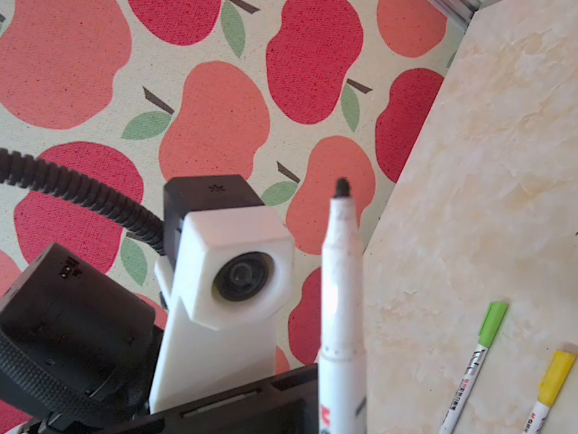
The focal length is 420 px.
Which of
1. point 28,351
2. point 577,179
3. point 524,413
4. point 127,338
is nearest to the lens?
point 28,351

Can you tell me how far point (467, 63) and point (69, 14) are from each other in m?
0.528

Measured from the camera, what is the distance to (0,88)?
572 millimetres

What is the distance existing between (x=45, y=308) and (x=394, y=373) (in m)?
0.381

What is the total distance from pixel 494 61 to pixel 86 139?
1.792 ft

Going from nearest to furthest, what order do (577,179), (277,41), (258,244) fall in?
(258,244) → (577,179) → (277,41)

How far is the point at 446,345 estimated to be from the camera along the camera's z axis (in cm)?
41.1

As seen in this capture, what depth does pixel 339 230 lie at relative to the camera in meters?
0.080

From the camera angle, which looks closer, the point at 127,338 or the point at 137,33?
the point at 127,338

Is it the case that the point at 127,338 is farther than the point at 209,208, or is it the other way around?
the point at 127,338

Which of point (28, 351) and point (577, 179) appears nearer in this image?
point (28, 351)

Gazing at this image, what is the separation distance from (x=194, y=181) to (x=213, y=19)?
52.7 centimetres

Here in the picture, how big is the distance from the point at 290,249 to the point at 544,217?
12.92 inches

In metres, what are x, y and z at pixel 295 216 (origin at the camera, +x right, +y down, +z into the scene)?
(0.016, 0.000, 0.684)

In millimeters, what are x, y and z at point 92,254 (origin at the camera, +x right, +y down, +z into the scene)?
(-265, 51, 621)

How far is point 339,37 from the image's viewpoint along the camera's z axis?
0.667 metres

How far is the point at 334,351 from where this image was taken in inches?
3.13

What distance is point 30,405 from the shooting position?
219mm

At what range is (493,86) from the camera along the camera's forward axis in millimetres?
520

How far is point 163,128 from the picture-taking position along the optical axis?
0.622m

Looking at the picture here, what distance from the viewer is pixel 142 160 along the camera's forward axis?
621 mm

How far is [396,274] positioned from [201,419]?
1.404ft

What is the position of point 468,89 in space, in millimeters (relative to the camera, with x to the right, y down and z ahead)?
(253, -165, 571)
